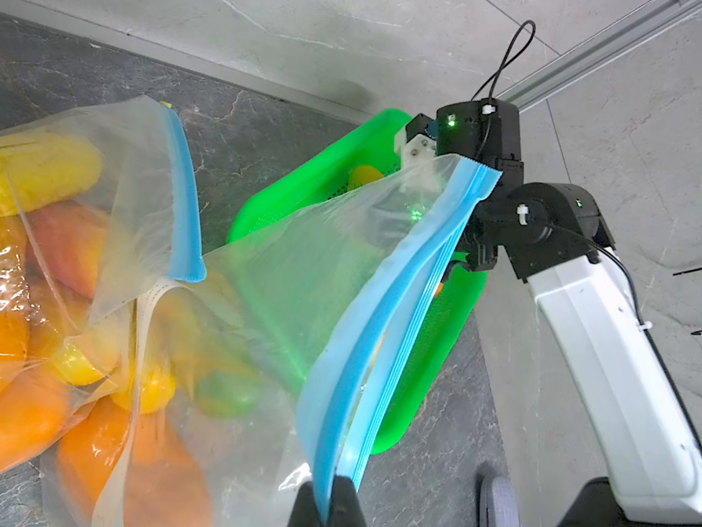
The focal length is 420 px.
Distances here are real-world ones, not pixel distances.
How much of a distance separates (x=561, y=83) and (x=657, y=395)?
0.565m

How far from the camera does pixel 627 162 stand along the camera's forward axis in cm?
65.7

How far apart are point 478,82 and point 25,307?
686 mm

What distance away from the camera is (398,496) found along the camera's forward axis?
524 millimetres

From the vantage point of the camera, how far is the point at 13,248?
228mm

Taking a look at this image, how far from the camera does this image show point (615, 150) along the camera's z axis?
66.9 cm

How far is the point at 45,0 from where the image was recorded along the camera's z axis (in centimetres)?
39.7

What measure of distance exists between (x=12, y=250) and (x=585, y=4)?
697mm

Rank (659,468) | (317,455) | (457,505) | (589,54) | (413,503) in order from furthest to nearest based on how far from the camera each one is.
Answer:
1. (589,54)
2. (457,505)
3. (413,503)
4. (659,468)
5. (317,455)

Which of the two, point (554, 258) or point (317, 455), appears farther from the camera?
point (554, 258)

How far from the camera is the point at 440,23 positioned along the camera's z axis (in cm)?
55.4

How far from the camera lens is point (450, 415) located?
2.088 ft

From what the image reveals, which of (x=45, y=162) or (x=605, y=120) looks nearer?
(x=45, y=162)

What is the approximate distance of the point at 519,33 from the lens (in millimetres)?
588

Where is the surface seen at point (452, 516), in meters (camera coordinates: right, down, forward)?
(0.138, 0.327, 0.582)

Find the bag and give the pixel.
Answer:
[265,302]

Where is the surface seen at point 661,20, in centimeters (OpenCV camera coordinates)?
(42.6, -31.3, 61.0)

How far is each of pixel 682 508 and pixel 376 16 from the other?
0.525 metres
